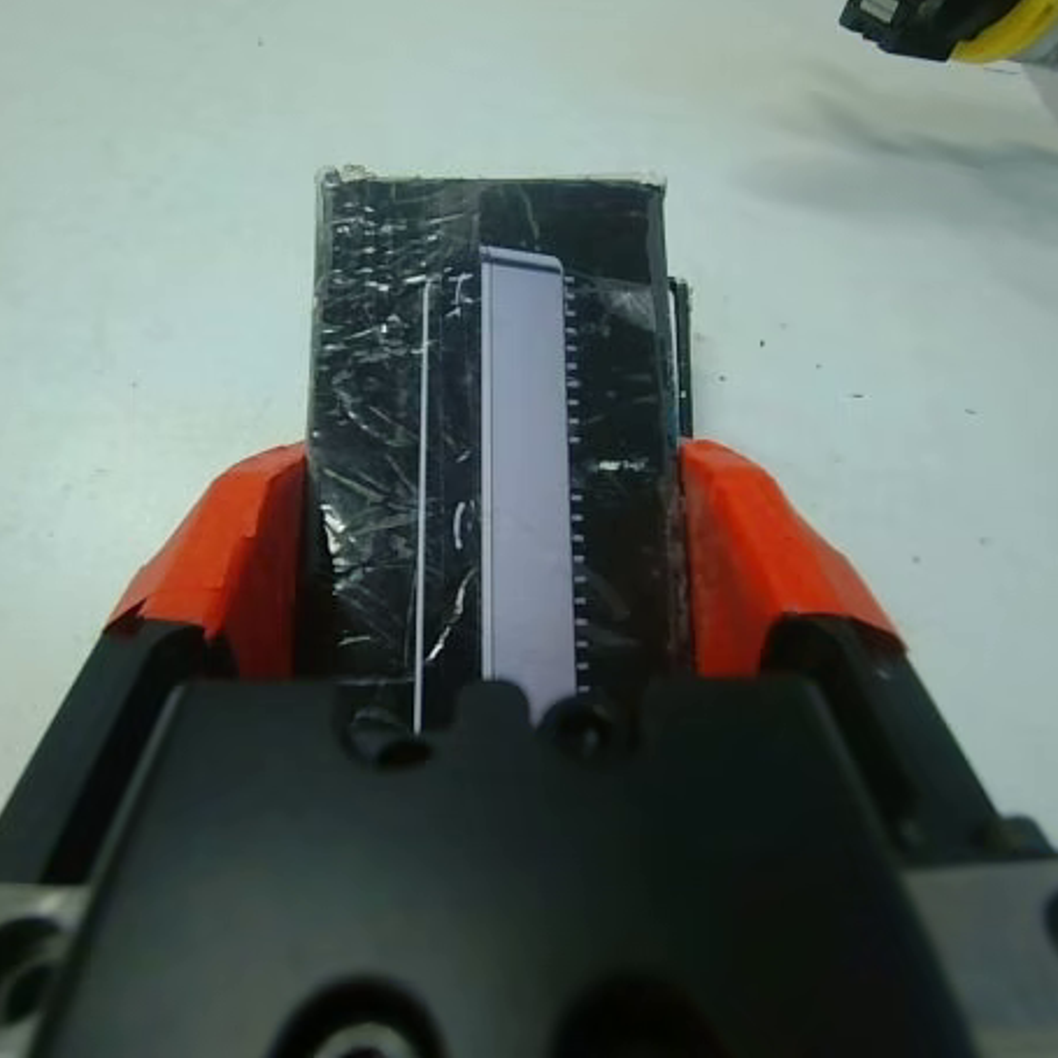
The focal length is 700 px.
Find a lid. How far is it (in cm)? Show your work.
Position in the image: (491, 384)
Edge pixels: (308, 454), (675, 454)
Size in the image = 675 - 308 = 367 px
Actual size ≈ 5.9 cm
Distance from the camera = focal length * actual size / size in the image = 700 * 5.9 / 367 = 11.3 cm
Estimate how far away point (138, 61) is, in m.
0.271
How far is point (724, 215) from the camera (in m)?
0.254
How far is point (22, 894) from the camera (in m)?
0.051
